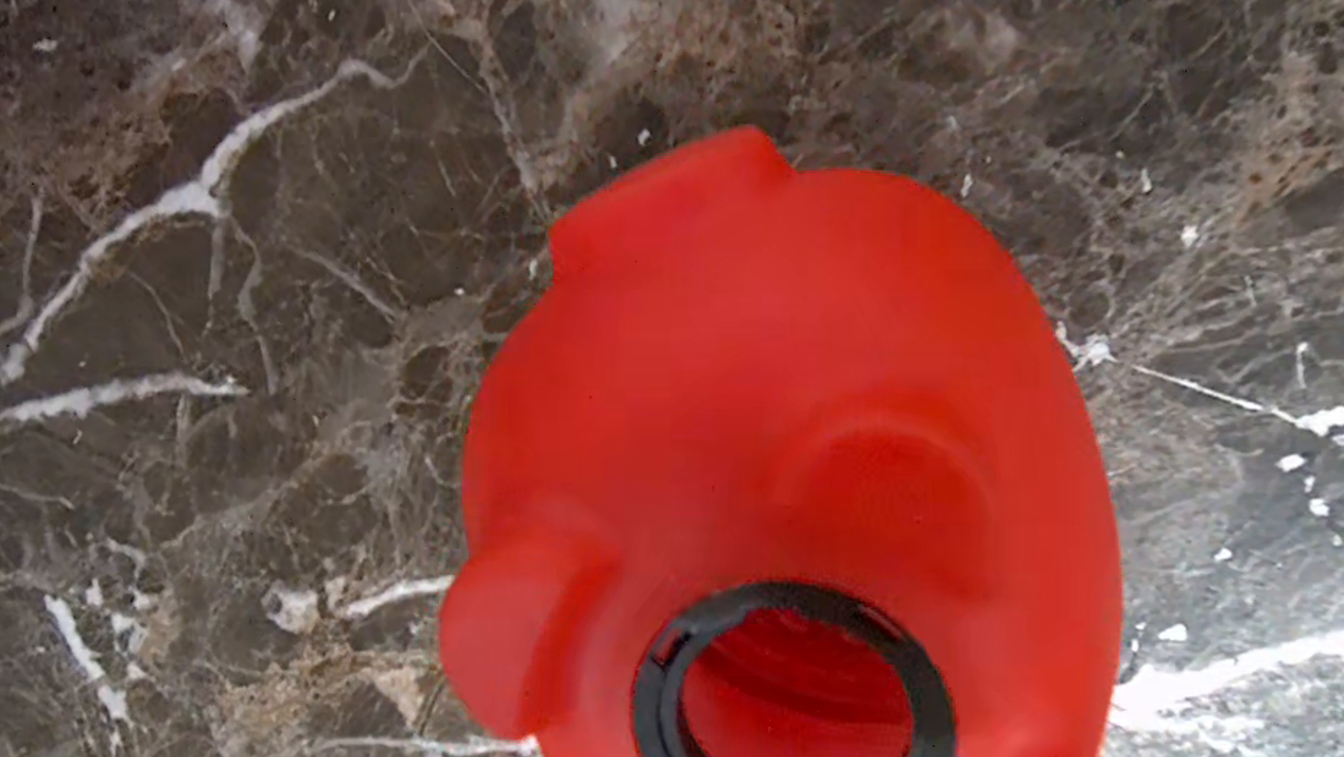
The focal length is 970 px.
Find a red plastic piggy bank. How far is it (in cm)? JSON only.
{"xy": [803, 581], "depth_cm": 12.4}
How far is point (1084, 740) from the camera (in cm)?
13.0
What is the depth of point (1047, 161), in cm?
20.4
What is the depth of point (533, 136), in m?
0.228
